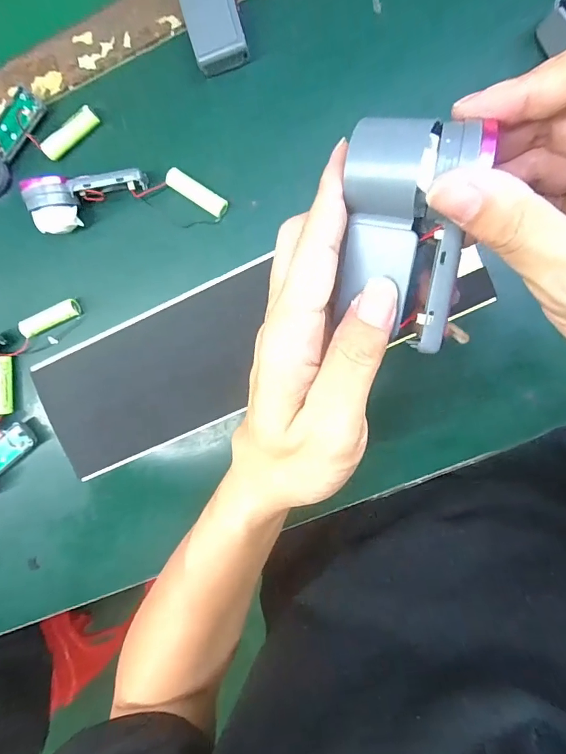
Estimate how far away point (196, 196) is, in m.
0.33
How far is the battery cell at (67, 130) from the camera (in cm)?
34.1
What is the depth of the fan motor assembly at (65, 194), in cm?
33.5
